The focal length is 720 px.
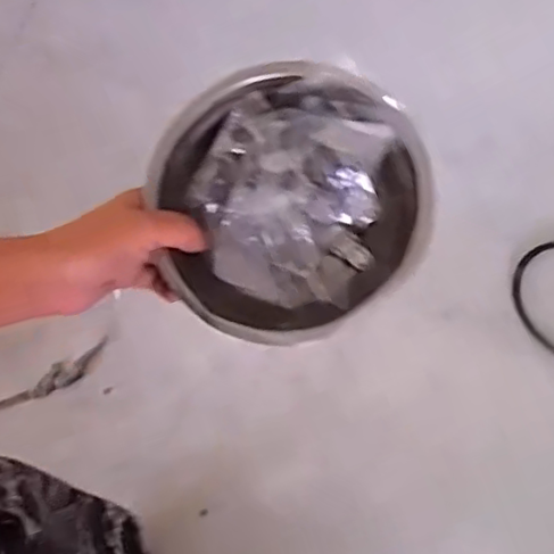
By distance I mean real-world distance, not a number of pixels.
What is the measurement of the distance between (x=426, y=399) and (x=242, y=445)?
0.364m

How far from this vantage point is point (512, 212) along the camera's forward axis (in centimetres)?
157.1

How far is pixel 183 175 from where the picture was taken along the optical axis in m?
0.488

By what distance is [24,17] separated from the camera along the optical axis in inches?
71.61

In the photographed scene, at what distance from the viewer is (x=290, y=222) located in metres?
0.464

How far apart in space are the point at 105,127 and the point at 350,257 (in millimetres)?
1425

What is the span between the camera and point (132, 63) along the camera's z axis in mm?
1818

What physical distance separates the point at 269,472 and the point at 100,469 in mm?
316

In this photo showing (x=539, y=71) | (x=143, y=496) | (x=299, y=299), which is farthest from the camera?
(x=539, y=71)

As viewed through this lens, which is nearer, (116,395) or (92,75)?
(116,395)

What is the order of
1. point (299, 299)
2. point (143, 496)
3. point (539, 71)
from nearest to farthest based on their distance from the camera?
point (299, 299)
point (143, 496)
point (539, 71)

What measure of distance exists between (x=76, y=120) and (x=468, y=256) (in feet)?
3.310

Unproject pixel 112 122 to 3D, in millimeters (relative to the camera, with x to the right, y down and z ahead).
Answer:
(-416, -390, 1790)

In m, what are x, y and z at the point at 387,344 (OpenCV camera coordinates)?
(0.221, 0.132, 1.464)

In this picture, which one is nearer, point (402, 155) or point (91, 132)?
point (402, 155)

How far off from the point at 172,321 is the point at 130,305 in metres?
0.097

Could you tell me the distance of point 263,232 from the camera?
18.76 inches

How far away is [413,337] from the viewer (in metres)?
1.459

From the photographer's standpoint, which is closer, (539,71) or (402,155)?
(402,155)

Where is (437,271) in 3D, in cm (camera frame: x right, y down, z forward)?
(32.7, -1.3, 147.8)

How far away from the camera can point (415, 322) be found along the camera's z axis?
146.2 centimetres

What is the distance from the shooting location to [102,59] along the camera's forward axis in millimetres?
1821

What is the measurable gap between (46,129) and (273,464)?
99.4 cm
